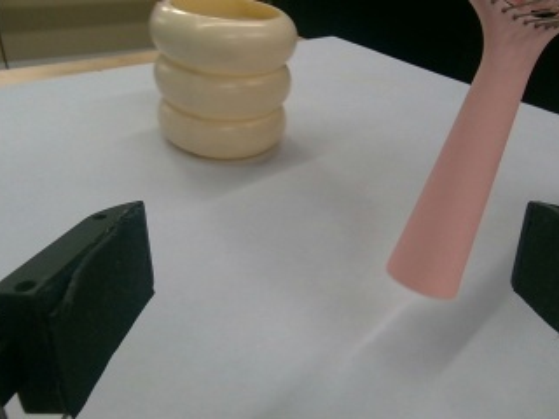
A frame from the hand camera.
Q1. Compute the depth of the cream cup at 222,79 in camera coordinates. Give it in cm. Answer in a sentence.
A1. From the viewpoint of this photo, the cream cup at 222,79 is 25.8 cm away.

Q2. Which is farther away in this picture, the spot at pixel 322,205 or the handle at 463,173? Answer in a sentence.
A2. In terms of distance to the camera, between the spot at pixel 322,205 and the handle at 463,173 the larger belongs to the spot at pixel 322,205.

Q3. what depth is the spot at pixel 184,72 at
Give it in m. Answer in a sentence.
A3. The depth of the spot at pixel 184,72 is 0.260 m.

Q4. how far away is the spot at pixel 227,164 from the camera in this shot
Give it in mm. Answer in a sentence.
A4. Relative to the camera, the spot at pixel 227,164 sits at a depth of 294 mm.

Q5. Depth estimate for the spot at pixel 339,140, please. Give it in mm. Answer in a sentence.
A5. From the lens, the spot at pixel 339,140 is about 350 mm away.

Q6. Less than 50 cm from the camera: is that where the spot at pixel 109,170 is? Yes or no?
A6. Yes.

